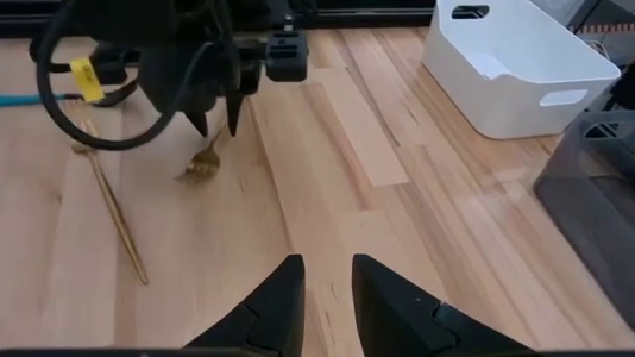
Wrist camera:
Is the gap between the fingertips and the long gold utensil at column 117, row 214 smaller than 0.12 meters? no
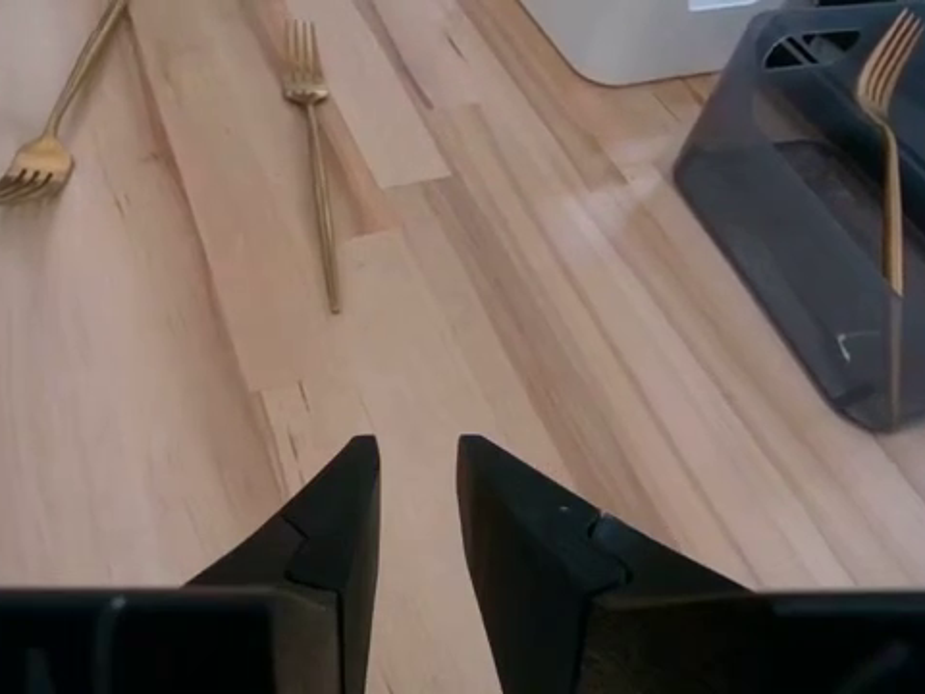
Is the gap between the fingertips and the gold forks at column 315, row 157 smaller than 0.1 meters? no
